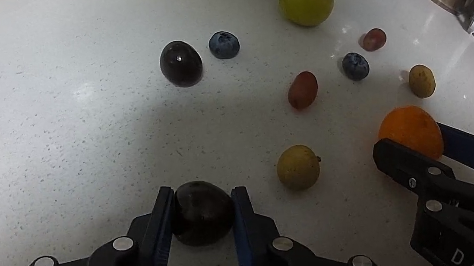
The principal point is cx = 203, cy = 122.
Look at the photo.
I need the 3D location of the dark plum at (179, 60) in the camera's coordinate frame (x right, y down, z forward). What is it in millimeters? [-14, -40, 158]
